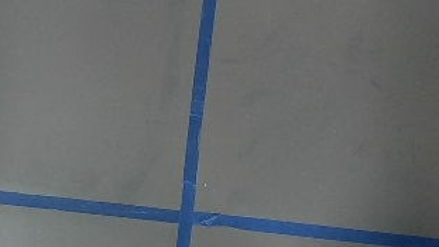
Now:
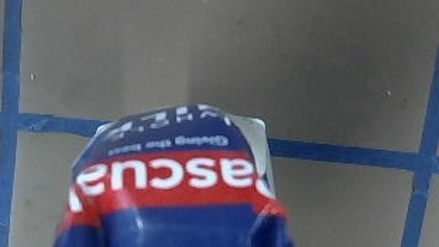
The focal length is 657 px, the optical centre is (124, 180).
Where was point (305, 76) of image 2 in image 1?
[408, 187]
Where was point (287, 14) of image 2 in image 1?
[394, 142]
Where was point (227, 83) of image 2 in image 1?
[351, 191]
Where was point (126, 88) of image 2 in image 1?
[275, 194]
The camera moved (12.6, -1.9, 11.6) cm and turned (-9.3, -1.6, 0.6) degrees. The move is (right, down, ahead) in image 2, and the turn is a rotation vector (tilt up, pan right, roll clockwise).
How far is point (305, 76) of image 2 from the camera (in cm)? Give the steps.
Same point in image 1: (408, 187)
Lens distortion: small
With the camera's turn undone = (408, 187) rotated by (9.3, 1.6, -0.6) degrees = (433, 76)
Parallax in x = 433 − 305 = 128 px
Pixels from centre = 433 − 124 = 309 px
Depth = (focal length × move right − pixels from centre × move ahead) / parallax = (657 × 12.6 − 309 × 11.6) / 128 = (8278.2 − 3584.4) / 128 = 4693.8 / 128 = 36.7 cm
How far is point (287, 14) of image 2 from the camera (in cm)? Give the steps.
Same point in image 1: (394, 142)
Lens distortion: small
With the camera's turn undone = (394, 142) rotated by (9.3, 1.6, -0.6) degrees = (421, 29)
Parallax in x = 421 − 287 = 134 px
Pixels from centre = 421 − 124 = 297 px
Depth = (focal length × move right − pixels from centre × move ahead) / parallax = (657 × 12.6 − 297 × 11.6) / 134 = (8278.2 − 3445.2) / 134 = 4833 / 134 = 36.1 cm
